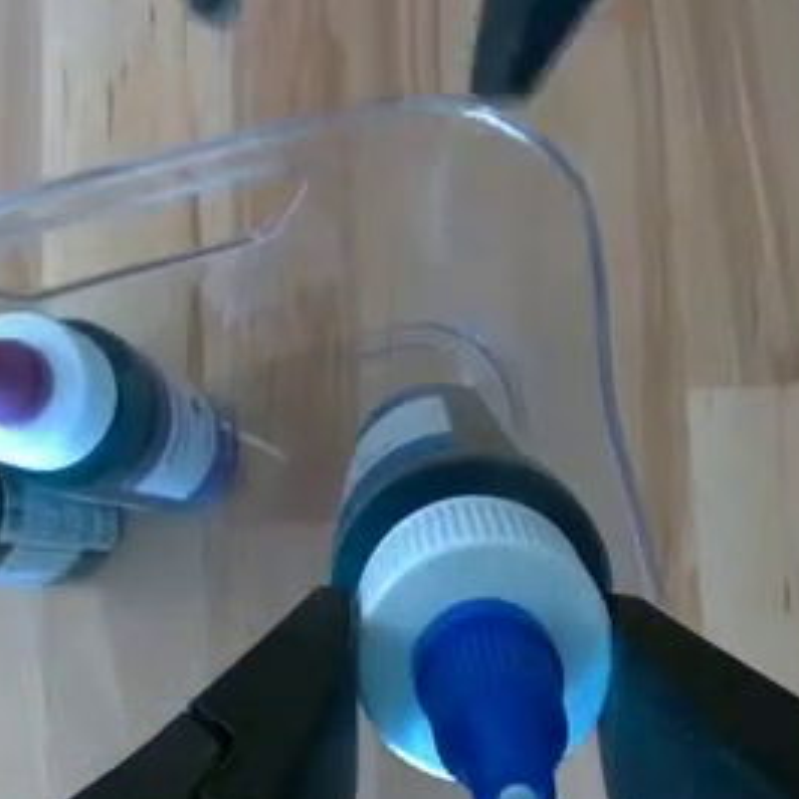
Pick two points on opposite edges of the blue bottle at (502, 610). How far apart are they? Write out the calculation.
True size ≈ 2.4 cm
Opposite edges: (360, 610), (604, 610)
Apparent size = 604 − 360 = 244 px
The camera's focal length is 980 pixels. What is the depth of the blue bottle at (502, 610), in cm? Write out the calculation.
Distance = focal length × true size ÷ apparent size = 980 × 2.4 ÷ 244 = 9.6 cm
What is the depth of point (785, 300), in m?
0.26
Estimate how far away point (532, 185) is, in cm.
27.3
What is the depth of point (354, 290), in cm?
27.3
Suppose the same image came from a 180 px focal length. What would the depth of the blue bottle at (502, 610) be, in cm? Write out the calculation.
Distance = focal length × true size ÷ apparent size = 180 × 2.4 ÷ 244 = 1.8 cm
